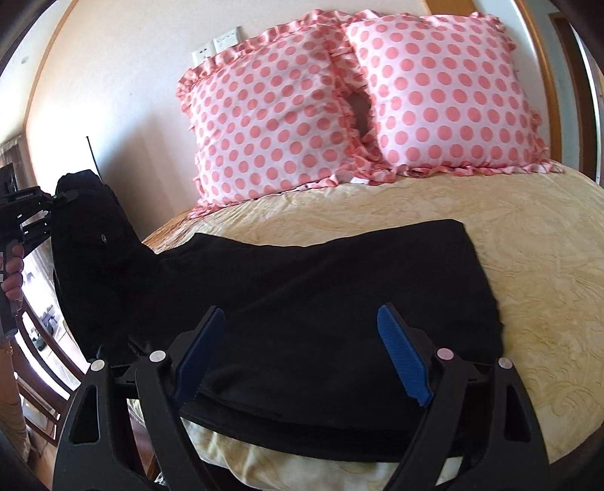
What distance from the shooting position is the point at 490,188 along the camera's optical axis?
0.860 ft

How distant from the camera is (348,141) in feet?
1.410

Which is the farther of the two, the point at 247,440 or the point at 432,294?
the point at 432,294

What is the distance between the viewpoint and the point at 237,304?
0.204 m

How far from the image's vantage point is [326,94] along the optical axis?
400 millimetres

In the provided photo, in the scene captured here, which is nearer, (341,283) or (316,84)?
(341,283)

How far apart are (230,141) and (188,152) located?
275mm

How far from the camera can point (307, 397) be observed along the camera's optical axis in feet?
0.371

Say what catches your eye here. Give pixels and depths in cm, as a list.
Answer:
- pants (340,302): 17.3 cm

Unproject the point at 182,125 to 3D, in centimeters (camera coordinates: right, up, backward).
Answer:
(-38.5, 38.8, -60.5)

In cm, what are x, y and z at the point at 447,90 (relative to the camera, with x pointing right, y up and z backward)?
(25.5, 27.0, -27.8)

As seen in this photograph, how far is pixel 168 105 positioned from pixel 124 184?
469 mm

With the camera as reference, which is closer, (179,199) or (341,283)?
(341,283)

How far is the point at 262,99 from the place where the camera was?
1.416 feet

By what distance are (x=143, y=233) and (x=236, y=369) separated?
3.538 ft

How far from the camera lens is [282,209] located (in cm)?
40.4

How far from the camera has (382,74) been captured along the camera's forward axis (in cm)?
33.5

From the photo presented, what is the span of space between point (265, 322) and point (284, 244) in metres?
0.135
